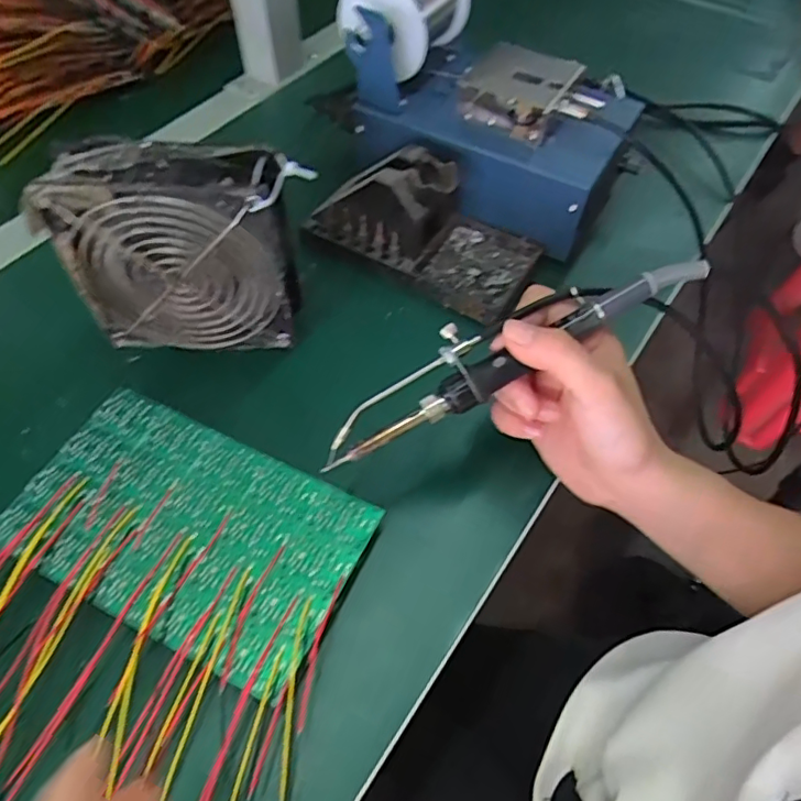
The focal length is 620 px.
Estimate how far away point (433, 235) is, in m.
0.38
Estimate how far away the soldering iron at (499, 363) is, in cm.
30.8
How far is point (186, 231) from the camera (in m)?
0.33
